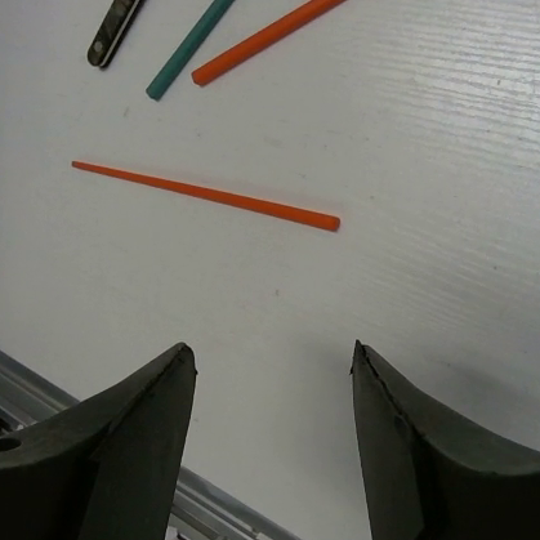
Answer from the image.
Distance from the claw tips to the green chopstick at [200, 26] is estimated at 20 centimeters.
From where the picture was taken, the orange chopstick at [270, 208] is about 26 centimeters away.
